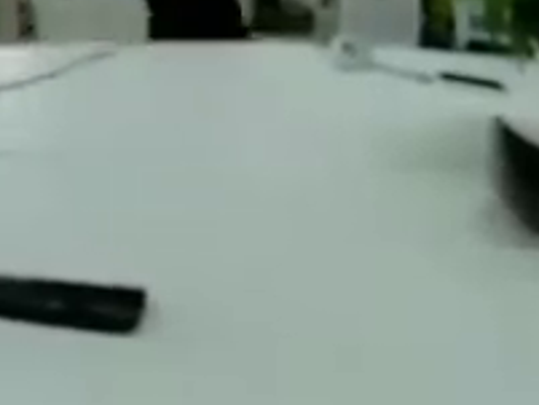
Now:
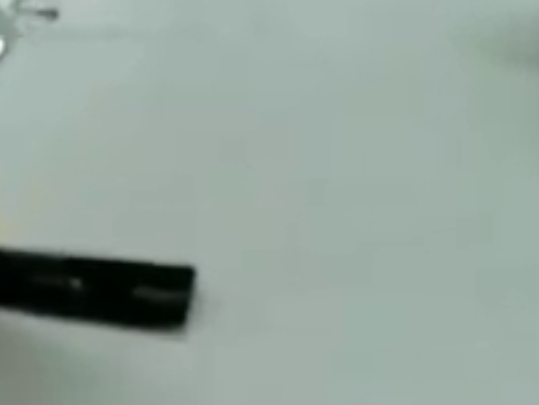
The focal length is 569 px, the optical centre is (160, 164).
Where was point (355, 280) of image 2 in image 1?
[260, 383]
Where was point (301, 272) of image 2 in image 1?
[208, 378]
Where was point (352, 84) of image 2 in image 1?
[259, 198]
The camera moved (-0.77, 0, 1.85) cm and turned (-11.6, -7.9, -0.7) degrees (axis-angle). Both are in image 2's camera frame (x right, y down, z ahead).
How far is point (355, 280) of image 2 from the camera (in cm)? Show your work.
In image 1: (260, 383)
Lens distortion: too large to triangulate
Estimated depth ≈ 29.3 cm
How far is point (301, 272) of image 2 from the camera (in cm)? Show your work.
In image 1: (208, 378)
Lens distortion: too large to triangulate
Estimated depth ≈ 30.3 cm
